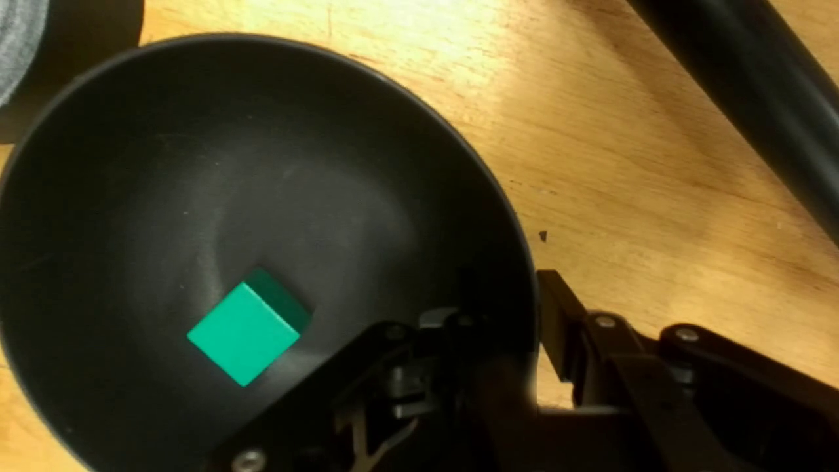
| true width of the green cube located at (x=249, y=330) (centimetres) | 3.8 |
